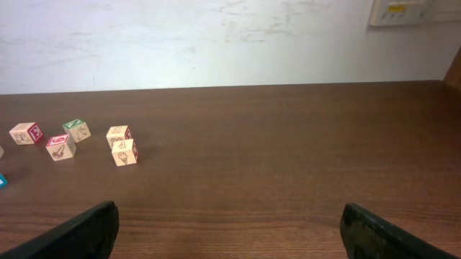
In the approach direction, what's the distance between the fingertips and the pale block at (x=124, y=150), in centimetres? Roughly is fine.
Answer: 24 centimetres
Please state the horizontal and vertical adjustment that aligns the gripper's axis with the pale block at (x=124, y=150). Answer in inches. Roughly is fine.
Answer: left: 6 inches and down: 4 inches
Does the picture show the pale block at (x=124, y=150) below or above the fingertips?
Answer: above
